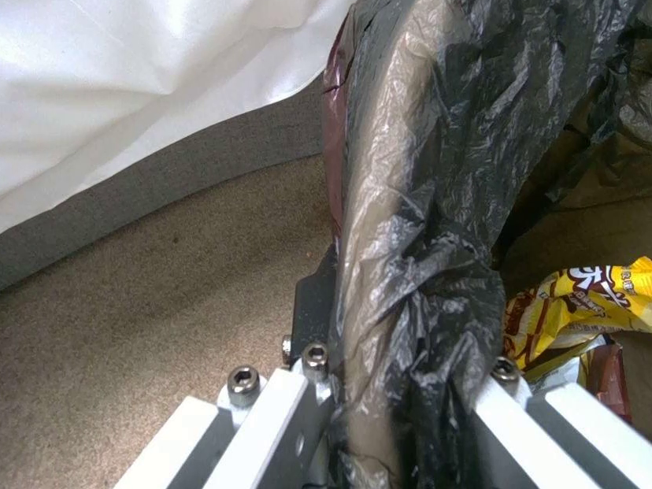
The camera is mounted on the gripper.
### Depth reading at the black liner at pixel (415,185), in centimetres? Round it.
10

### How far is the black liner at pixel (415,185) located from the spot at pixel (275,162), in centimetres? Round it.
46

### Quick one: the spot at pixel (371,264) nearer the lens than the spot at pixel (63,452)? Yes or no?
yes

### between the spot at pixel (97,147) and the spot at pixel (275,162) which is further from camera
spot at pixel (275,162)

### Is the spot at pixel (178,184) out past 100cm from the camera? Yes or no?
no

